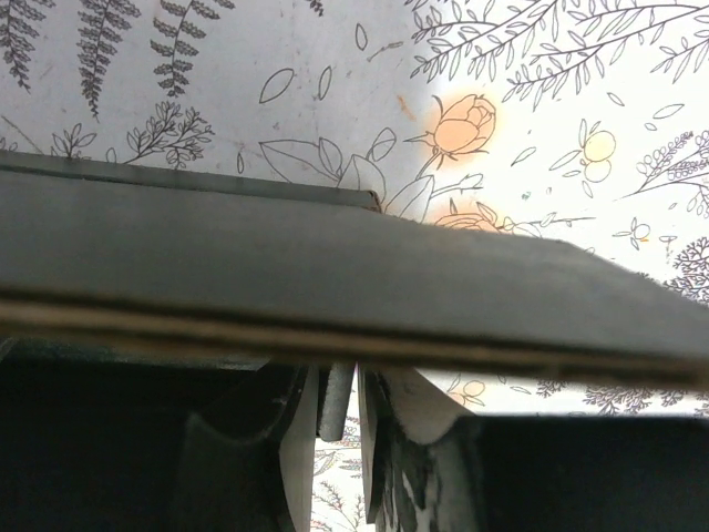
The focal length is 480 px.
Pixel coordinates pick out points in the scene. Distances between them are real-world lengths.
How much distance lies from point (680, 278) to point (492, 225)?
0.255ft

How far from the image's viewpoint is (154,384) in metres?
0.155

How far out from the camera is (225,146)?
13.7 cm

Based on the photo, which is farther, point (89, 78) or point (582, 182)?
point (582, 182)

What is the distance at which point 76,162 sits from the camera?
13.3 centimetres

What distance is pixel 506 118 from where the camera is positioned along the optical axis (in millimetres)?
143

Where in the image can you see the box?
(310,266)

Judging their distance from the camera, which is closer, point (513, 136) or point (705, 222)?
point (513, 136)

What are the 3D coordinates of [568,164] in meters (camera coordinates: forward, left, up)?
(0.152, -0.067, 0.032)

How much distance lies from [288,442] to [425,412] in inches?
0.94

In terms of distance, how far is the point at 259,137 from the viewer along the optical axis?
13.8 cm

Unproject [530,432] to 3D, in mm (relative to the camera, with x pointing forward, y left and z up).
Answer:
(33, -12, -11)

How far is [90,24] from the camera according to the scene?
0.395 ft

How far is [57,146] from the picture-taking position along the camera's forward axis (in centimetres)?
13.2

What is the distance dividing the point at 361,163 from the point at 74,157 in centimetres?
8.3

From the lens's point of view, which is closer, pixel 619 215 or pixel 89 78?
pixel 89 78

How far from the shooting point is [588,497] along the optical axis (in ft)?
0.099

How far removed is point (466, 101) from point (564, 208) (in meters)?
0.050
